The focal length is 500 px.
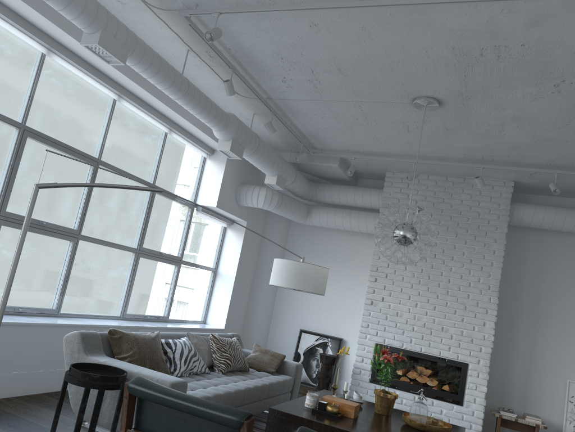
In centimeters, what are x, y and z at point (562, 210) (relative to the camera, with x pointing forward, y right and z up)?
(626, 346, 7)

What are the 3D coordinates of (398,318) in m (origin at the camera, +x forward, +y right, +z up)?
(6.56, 1.46, -1.35)

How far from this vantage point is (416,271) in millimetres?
6609

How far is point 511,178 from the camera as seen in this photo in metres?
6.35

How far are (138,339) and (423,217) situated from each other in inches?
100

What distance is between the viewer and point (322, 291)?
3679 mm

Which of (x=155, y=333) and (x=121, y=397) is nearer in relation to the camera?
(x=121, y=397)

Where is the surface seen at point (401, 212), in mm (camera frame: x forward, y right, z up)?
(4306, 988, 27)

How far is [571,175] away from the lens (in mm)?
5839

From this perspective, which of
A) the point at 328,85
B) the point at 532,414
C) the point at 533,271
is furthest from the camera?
the point at 533,271

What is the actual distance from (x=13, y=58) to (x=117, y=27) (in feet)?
57.2

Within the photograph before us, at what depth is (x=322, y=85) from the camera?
477 centimetres

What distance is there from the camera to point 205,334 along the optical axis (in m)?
5.08

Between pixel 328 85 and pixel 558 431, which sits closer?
pixel 328 85

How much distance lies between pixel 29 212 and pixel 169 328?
3393 mm

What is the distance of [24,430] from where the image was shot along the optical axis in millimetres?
3330

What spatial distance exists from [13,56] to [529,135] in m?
18.7

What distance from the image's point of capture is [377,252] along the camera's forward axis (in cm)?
686

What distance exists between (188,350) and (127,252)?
813 inches

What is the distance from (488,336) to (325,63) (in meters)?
3.96

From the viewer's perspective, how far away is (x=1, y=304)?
8.72ft

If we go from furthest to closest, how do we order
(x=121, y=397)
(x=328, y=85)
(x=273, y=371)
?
(x=273, y=371)
(x=328, y=85)
(x=121, y=397)

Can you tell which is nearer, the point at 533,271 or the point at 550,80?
the point at 550,80
